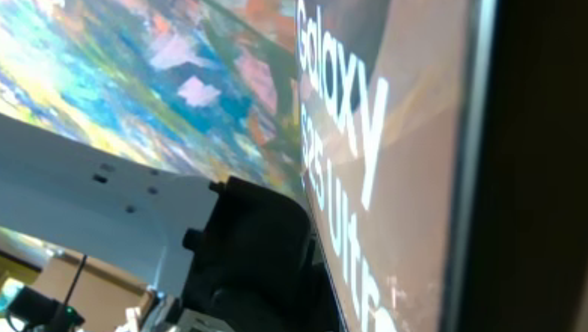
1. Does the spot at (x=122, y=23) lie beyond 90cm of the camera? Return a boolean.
True
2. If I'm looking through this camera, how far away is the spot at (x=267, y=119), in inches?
Roughly 50.2in
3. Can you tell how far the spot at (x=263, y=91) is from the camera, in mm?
Roughly 1191mm
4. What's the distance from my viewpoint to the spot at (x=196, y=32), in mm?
Roughly 1116mm
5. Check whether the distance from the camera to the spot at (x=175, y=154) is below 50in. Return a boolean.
False
